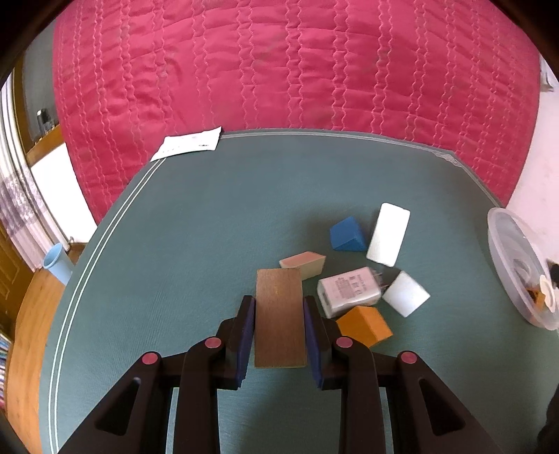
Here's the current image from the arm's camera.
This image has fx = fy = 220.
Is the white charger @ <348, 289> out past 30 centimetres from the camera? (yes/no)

No

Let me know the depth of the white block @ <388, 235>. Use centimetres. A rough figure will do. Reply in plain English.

The white block @ <388, 235> is at a depth of 19 centimetres.

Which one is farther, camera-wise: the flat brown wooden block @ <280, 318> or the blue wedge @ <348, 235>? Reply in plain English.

Of the flat brown wooden block @ <280, 318> and the blue wedge @ <348, 235>, the more remote from the camera is the blue wedge.

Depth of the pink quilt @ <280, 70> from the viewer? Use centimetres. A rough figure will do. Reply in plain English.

The distance between the lens and the pink quilt @ <280, 70> is 34 centimetres.

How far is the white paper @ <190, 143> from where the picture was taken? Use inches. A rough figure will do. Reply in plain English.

Along the camera's viewing axis, the white paper @ <190, 143> is 15 inches out.

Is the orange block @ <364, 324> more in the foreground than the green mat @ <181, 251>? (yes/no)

Yes

